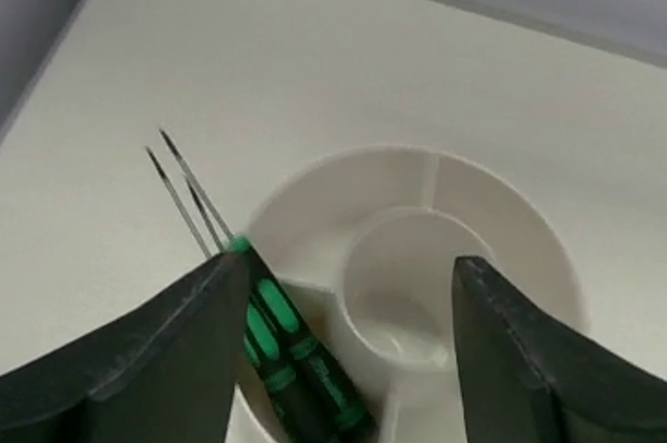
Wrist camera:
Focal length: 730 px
**Is the white cup at [531, 220] beyond where the jaws end up after a 5.5 centimetres advance along their pointing direction? Answer yes or no.**
yes

**How far left or right should I steer the arm to line up with the white cup at [531, 220]? I need it in cm. A rough figure will do. Just the number. Positive means right.**
+7

